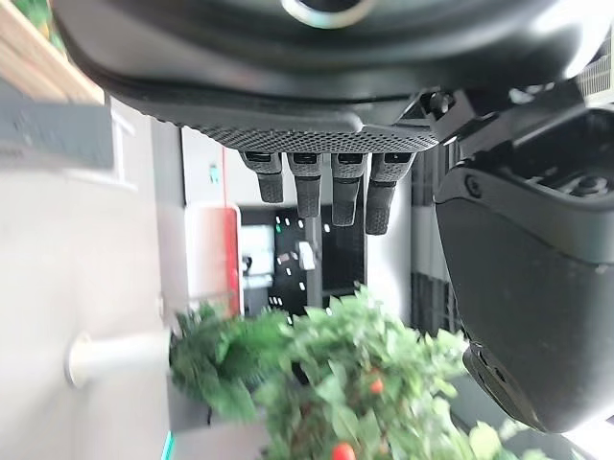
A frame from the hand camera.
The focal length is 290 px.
Q: the point at [456, 186] vs the point at [590, 36], which is further away
Use a full sentence.
A: In terms of distance to the camera, between the point at [456, 186] and the point at [590, 36] the larger belongs to the point at [456, 186].
Q: the point at [235, 140] vs the point at [214, 103], which is further away
Use a full sentence.
A: In terms of distance to the camera, between the point at [235, 140] and the point at [214, 103] the larger belongs to the point at [235, 140].
Q: the point at [361, 146] vs the point at [220, 124], which is further away
Use a full sentence.
A: In terms of distance to the camera, between the point at [361, 146] and the point at [220, 124] the larger belongs to the point at [361, 146].
Q: Using depth, how far is the point at [428, 131] from the point at [220, 124]? Use a full sentence.
A: The point at [428, 131] and the point at [220, 124] sit about 51 millimeters from each other.
Q: How far is the point at [456, 186] from the point at [590, 36]? Use a full sentence.
A: The point at [456, 186] and the point at [590, 36] are 36 millimeters apart.
Q: What distance separates the point at [428, 131] from the camera? Use a full sentence.
A: The estimated depth of the point at [428, 131] from the camera is 76 millimeters.
Q: Estimate the distance that separates the point at [361, 146] and the point at [235, 140]. Use a full sentence.
A: The segment joining the point at [361, 146] and the point at [235, 140] has a length of 38 millimeters.
